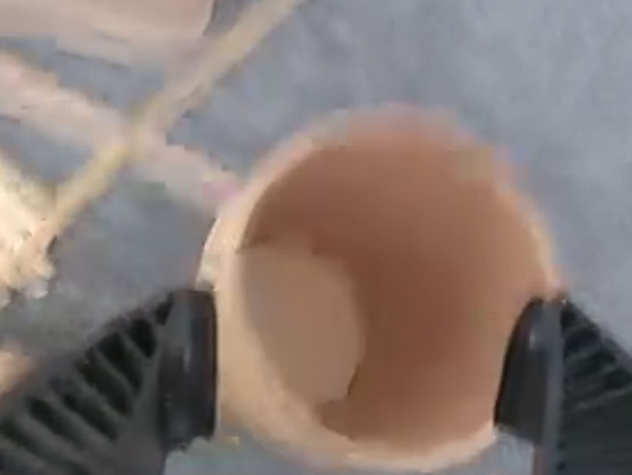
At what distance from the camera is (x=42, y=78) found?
305mm

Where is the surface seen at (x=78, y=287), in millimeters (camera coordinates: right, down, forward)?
(-69, 14, 297)

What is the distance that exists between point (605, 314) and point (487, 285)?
0.438 feet

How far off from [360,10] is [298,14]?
0.023 meters

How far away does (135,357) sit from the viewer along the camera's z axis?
0.118 meters

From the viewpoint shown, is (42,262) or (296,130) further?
(296,130)

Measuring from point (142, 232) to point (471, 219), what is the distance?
11.2 cm

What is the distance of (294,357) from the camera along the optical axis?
301 mm

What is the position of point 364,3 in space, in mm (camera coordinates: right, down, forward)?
(17, -81, 350)

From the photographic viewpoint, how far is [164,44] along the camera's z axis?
0.321 m

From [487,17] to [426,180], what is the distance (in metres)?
0.149

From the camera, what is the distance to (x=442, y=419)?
226 mm

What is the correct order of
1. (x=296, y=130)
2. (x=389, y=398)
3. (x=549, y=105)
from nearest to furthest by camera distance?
(x=389, y=398), (x=296, y=130), (x=549, y=105)

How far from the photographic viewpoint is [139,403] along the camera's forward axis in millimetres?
111

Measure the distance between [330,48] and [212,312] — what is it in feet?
0.723

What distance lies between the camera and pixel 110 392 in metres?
0.114

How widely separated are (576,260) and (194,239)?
0.443ft

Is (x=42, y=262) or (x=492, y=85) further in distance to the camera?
(x=492, y=85)

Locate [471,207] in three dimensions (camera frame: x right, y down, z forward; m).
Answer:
(0.036, -0.007, 0.235)

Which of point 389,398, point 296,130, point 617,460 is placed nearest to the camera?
point 617,460

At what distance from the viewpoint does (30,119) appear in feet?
0.990

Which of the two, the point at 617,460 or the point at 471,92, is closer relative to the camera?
the point at 617,460

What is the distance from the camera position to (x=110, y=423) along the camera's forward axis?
10.7cm
